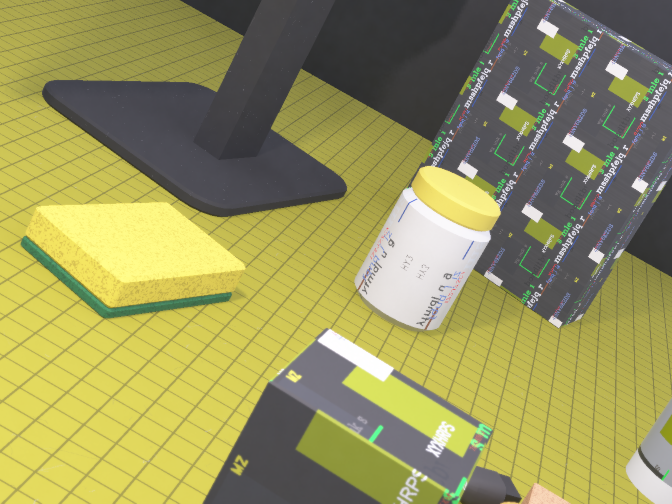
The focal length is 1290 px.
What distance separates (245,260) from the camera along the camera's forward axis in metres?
0.826

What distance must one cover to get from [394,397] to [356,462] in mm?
41

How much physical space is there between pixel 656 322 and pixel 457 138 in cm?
27.4

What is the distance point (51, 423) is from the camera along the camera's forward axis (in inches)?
22.13

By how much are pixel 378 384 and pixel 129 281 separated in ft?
0.817

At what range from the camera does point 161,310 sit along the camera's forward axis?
0.704 metres

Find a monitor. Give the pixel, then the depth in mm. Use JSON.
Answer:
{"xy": [231, 129], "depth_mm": 932}

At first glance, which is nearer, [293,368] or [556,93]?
[293,368]

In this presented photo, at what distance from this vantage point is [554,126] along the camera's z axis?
991 mm

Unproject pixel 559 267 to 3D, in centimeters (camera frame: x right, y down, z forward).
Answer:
(17.3, 1.2, 99.9)

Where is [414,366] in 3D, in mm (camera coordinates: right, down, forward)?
(49, 71, 805)

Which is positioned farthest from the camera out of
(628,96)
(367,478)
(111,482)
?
(628,96)

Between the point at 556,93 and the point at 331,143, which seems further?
the point at 331,143

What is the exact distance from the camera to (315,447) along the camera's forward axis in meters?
0.412

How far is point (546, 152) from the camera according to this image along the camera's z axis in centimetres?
99.6

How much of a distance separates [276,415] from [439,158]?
646 millimetres

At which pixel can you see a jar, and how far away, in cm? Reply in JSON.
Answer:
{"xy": [426, 249], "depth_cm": 82.5}

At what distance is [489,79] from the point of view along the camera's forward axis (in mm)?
1012

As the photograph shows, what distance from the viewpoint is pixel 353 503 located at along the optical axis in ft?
1.354

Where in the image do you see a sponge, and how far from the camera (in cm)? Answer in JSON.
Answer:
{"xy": [131, 257], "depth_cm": 68.6}
